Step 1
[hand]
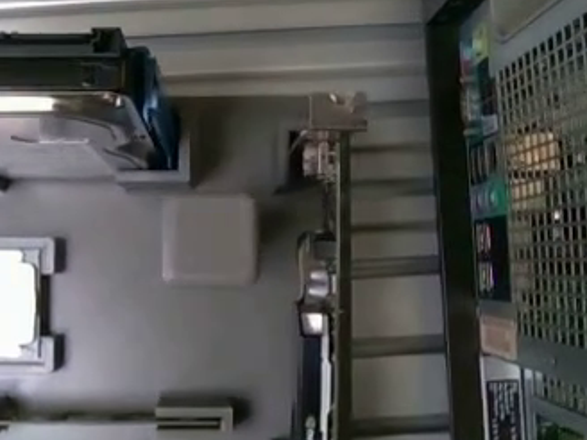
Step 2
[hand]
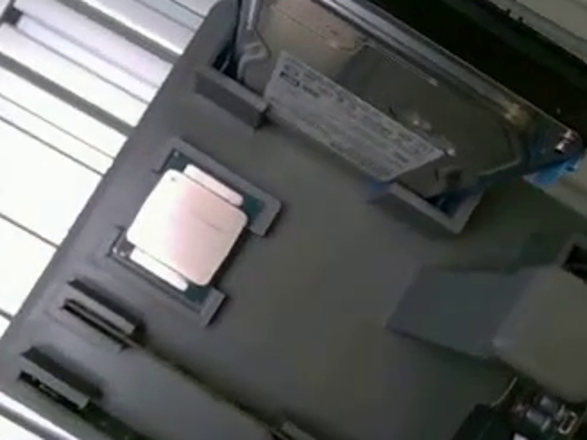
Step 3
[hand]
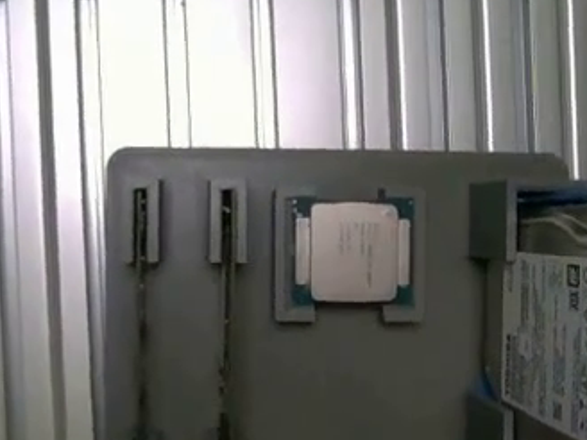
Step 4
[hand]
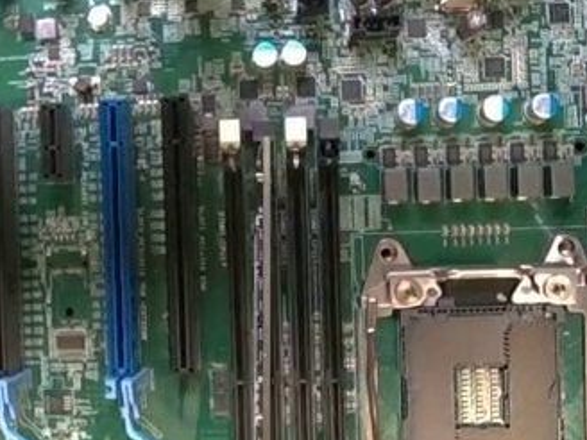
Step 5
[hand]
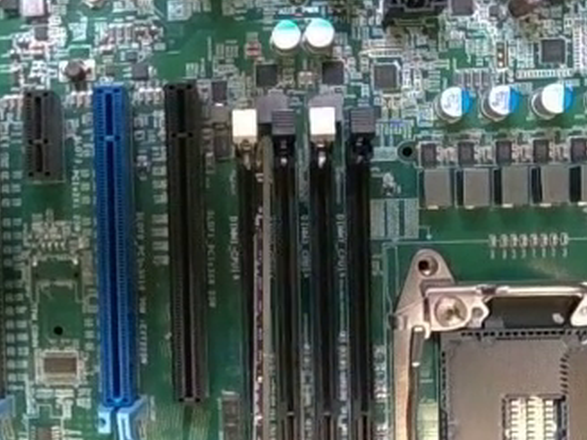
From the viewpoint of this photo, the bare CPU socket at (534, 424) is 21 centimeters away.
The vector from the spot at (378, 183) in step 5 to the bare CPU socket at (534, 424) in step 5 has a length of 8 centimeters.
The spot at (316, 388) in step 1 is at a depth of 27 centimeters.
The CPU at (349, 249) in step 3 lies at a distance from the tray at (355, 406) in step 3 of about 7 centimeters.
